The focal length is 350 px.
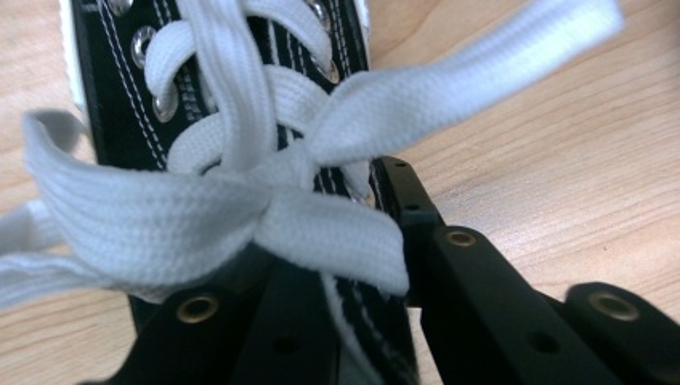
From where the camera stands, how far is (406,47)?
135mm

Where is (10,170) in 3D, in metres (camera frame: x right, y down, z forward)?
(-0.114, -0.008, 0.119)

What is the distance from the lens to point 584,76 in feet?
0.463

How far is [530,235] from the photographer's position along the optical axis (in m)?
0.136

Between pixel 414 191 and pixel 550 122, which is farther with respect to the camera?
pixel 550 122

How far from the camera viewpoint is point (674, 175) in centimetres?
14.3

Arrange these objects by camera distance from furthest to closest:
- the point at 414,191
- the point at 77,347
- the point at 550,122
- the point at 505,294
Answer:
the point at 550,122, the point at 77,347, the point at 414,191, the point at 505,294

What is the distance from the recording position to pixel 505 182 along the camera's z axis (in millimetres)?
136

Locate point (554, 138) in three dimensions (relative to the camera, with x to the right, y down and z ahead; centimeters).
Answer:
(8.6, -2.2, 13.9)

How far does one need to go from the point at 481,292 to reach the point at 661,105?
147 mm

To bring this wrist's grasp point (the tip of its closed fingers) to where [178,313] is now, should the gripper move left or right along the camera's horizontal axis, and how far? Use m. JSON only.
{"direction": "left", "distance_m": 0.038}

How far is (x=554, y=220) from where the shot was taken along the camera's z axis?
13.7cm

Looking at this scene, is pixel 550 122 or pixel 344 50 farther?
pixel 550 122

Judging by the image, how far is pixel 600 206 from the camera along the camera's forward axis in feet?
0.456

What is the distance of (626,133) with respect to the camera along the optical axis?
0.465 ft

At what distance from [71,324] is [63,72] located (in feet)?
0.289

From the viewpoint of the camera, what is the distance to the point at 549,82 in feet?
0.458

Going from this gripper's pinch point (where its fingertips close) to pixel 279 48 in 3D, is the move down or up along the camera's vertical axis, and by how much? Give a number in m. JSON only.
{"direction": "up", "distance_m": 0.040}

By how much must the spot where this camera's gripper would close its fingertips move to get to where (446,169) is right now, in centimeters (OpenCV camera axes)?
(3.1, -1.1, 2.2)

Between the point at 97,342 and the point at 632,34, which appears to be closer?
the point at 97,342

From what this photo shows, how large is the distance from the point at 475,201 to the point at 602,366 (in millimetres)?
91

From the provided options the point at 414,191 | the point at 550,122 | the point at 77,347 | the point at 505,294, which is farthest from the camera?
the point at 550,122

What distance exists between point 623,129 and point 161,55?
0.171 meters

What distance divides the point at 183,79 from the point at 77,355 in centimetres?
10.2

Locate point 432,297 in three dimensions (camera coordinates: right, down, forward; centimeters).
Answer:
(2.0, 2.3, 7.6)

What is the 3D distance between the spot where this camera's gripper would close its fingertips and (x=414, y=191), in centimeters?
2.2

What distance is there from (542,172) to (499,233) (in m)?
0.030
